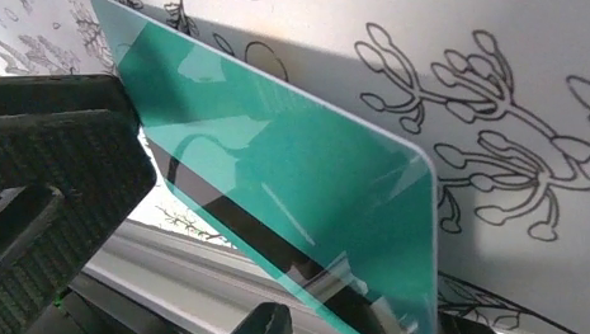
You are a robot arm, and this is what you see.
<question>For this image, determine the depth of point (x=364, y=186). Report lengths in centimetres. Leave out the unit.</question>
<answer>7.6</answer>
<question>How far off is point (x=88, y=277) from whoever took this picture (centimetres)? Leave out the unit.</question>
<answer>29.5</answer>
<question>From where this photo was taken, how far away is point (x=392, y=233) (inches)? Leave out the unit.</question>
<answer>3.0</answer>
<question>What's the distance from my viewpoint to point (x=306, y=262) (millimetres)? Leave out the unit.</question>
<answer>102</answer>
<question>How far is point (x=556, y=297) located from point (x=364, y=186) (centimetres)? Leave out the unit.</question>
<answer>2.9</answer>
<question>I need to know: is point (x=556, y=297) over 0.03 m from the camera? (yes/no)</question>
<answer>Yes</answer>
